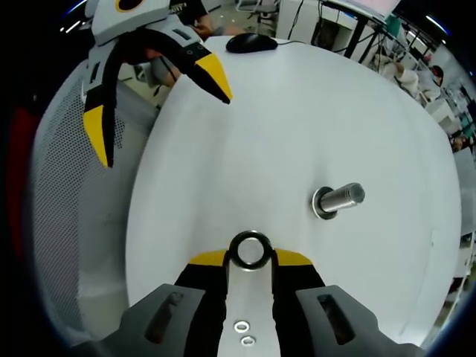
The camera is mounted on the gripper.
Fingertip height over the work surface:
3.0 cm.
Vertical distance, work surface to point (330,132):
0.0 cm.
